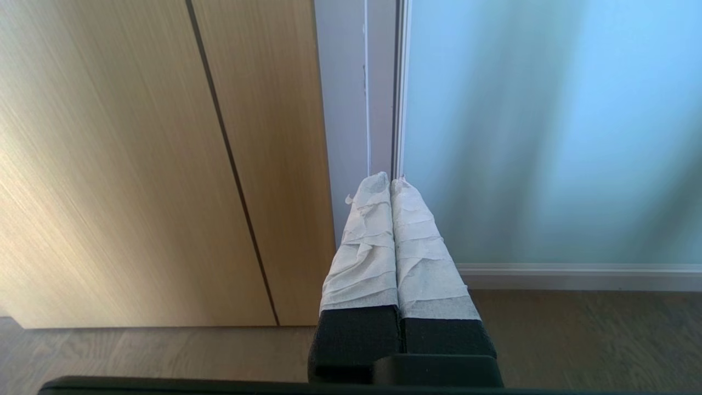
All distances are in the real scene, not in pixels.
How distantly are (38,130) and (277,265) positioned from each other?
46.3cm

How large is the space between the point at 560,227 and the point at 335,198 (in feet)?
1.806

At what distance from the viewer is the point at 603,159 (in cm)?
73.6

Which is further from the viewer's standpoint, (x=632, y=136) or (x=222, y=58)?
(x=632, y=136)

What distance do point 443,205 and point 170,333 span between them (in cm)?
74.5

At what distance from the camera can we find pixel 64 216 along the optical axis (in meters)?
0.673

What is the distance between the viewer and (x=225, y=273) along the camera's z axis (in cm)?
76.7

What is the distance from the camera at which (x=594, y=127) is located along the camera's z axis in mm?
694

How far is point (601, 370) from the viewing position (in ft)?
2.593

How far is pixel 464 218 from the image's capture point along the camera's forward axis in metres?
0.850

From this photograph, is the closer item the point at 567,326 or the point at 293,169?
the point at 293,169

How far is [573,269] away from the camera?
0.930 m

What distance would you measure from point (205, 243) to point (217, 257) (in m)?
0.041

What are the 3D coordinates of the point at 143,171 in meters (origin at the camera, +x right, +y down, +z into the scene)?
(-0.355, -0.053, 0.605)

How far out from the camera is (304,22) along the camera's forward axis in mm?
463

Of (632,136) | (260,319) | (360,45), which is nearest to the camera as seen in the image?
(360,45)

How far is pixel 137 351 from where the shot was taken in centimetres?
85.9

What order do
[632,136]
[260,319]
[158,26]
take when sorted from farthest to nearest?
[260,319] > [632,136] > [158,26]

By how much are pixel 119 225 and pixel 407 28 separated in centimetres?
64.5

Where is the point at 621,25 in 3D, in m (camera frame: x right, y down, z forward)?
(0.448, -0.294, 0.585)

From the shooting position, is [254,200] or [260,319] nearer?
[254,200]

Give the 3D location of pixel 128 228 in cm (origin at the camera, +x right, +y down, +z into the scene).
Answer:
(-43.2, 5.0, 68.7)

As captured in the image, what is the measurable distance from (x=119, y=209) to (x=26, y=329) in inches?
23.31
